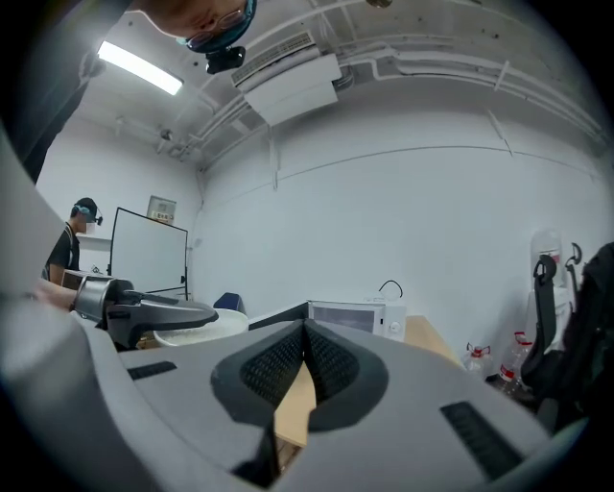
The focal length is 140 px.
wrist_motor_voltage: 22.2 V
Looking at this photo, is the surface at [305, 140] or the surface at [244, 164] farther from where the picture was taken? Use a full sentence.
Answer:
Checking the surface at [305, 140] against the surface at [244, 164], the farther from the camera turns out to be the surface at [244, 164].
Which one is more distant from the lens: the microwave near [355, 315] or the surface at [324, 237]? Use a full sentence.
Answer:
Of the pair the microwave near [355, 315] and the surface at [324, 237], the one farther out is the surface at [324, 237].
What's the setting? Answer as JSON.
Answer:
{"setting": "indoor room"}
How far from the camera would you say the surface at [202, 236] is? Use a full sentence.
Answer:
The camera is separated from the surface at [202, 236] by 2.01 metres.
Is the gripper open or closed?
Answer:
The gripper is almost closed, with its fingertips close together.
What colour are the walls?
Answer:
White
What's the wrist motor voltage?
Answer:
22.2 V
